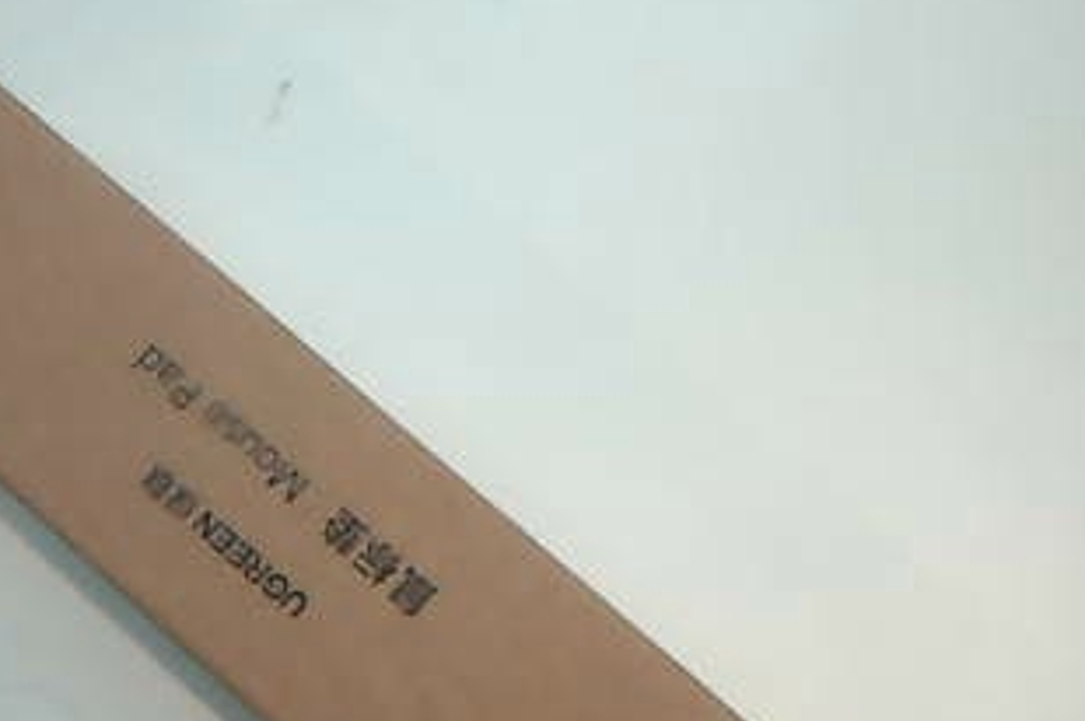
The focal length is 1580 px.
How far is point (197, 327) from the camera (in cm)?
35.3
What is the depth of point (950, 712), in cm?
39.8
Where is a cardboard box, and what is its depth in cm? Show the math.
Pixel: (267, 516)
Edge pixels: (184, 649), (386, 417)
Size in pixels = √((386 − 184)² + (649 − 417)²) = 308 px
Real size ≈ 6.5 cm
Distance = focal length × real size ÷ size in pixels = 1580 × 6.5 ÷ 308 = 33.3 cm
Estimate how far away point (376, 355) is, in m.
0.420
